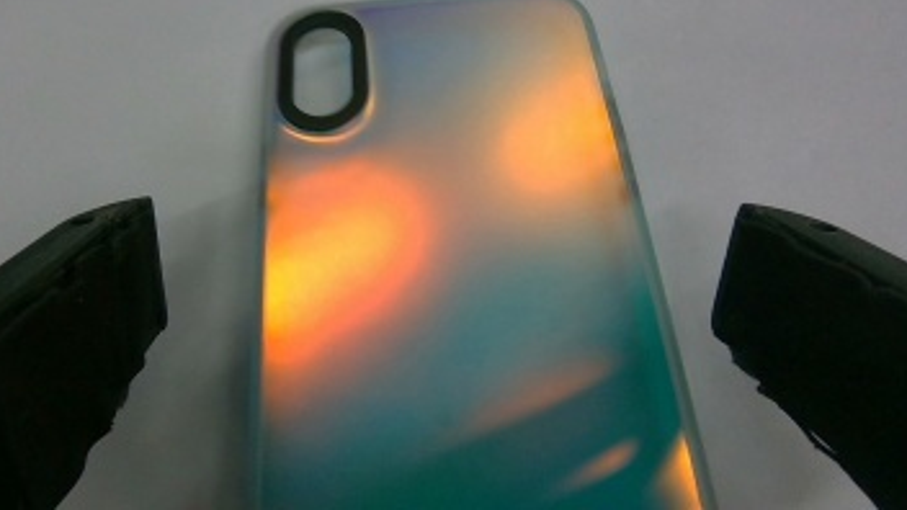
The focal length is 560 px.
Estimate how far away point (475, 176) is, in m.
0.12
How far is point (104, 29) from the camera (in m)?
0.14
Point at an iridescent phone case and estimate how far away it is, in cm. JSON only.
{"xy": [472, 387], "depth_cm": 8.6}
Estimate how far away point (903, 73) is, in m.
0.13
